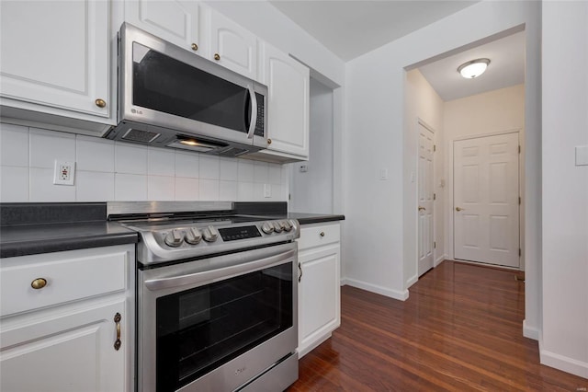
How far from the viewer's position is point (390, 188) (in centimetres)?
273

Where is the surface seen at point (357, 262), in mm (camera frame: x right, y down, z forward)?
(739, 771, 3000)

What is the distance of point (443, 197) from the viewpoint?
430 centimetres

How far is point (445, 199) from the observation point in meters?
4.33

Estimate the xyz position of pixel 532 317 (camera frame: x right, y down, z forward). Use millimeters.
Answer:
(1737, 887, 1888)

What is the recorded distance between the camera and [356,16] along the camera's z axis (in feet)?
7.66

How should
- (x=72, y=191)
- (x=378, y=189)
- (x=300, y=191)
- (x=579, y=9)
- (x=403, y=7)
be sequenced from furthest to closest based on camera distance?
1. (x=300, y=191)
2. (x=378, y=189)
3. (x=403, y=7)
4. (x=579, y=9)
5. (x=72, y=191)

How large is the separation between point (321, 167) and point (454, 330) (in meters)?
2.13

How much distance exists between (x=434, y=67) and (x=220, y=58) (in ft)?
9.42

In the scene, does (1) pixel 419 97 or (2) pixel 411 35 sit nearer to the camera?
(2) pixel 411 35

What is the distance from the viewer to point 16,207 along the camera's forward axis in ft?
3.58

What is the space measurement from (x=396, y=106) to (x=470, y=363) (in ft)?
7.34

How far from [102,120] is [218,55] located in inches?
27.4

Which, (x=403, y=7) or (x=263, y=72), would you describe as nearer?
(x=263, y=72)

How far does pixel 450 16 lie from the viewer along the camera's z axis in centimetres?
233

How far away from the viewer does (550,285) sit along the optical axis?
1.57m

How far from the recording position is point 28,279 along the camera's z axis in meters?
0.72

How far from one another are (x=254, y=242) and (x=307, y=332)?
783 mm

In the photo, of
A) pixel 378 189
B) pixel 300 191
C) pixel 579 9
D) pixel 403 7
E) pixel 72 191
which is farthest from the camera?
pixel 300 191

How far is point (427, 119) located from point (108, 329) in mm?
3984

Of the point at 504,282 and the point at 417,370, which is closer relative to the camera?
the point at 417,370

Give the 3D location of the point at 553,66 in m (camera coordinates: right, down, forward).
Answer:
(1.58, -0.79, 1.58)

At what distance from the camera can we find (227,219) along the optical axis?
1488 millimetres
